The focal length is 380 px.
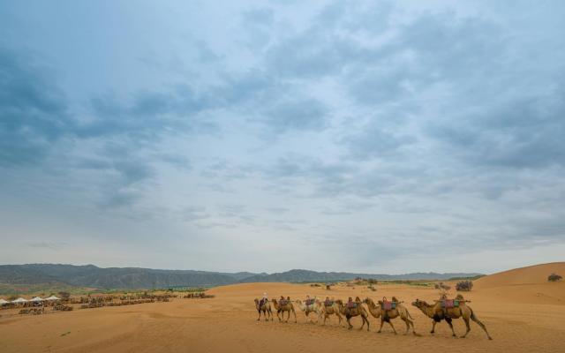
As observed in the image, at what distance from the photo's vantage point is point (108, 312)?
3453cm

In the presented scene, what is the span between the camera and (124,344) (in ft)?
57.9

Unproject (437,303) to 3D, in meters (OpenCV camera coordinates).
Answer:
(7.00, 5.73, 17.02)

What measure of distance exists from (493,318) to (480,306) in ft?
28.8

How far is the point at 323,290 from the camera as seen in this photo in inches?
2185

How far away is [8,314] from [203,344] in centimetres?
3589

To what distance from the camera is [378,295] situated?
150 feet

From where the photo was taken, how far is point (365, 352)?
13.9 m

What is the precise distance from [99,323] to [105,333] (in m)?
5.54

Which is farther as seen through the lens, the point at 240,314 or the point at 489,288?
the point at 489,288

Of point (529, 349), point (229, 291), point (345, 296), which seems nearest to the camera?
point (529, 349)

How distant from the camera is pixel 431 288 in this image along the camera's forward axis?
61500 millimetres

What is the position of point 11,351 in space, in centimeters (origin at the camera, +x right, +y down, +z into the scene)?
(-1252, 811, 1742)

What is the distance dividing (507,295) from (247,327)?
32219mm

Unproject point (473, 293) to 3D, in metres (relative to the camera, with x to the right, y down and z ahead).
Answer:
(23.06, 14.11, 45.41)

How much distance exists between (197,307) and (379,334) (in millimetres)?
24341

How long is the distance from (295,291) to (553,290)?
30848mm

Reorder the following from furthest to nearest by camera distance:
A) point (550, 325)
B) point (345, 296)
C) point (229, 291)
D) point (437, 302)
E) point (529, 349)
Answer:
point (229, 291) > point (345, 296) > point (550, 325) > point (437, 302) > point (529, 349)

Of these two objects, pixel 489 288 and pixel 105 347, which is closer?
pixel 105 347

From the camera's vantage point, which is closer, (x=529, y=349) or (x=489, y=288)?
(x=529, y=349)

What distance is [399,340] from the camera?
53.7 ft

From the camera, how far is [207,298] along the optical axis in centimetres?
5169

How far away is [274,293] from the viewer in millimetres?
54438
